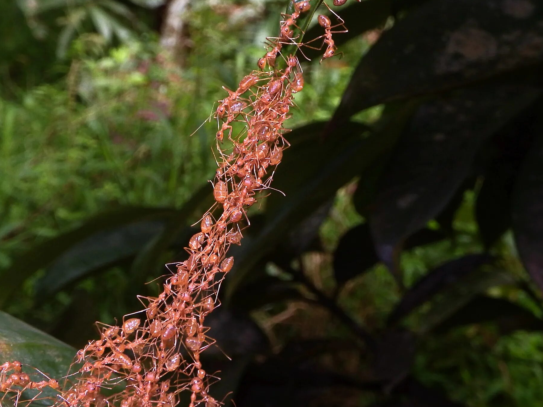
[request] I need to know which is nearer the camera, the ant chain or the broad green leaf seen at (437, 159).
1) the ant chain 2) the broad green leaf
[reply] 1
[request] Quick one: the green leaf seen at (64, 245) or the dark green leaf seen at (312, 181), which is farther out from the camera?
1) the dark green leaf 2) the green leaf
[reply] 2
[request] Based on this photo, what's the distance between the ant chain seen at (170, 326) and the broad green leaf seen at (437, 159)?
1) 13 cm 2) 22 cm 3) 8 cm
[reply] 3
